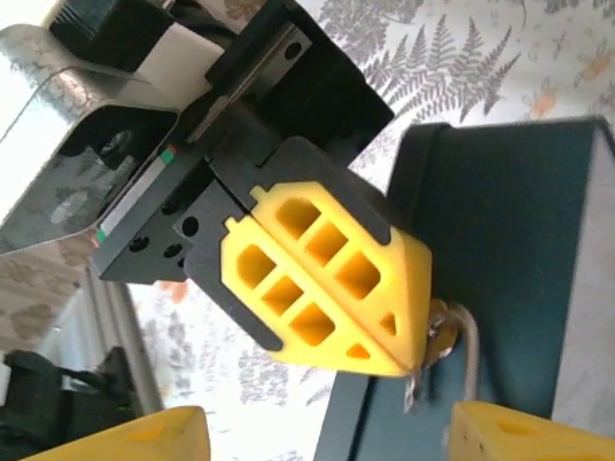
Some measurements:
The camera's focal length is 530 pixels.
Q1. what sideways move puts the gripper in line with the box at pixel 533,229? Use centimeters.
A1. 6.7 centimetres right.

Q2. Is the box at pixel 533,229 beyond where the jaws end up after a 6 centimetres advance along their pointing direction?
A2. Yes.

